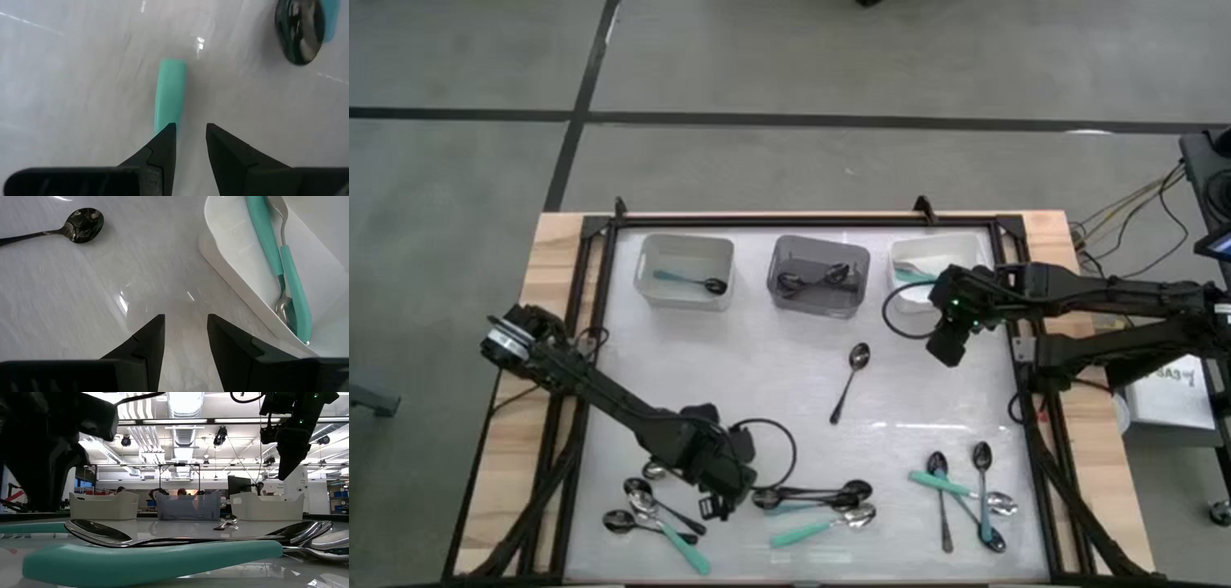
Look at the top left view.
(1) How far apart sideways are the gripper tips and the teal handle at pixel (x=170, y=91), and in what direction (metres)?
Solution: 0.014m left
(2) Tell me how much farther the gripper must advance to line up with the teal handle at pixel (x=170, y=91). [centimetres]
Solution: around 1.5cm
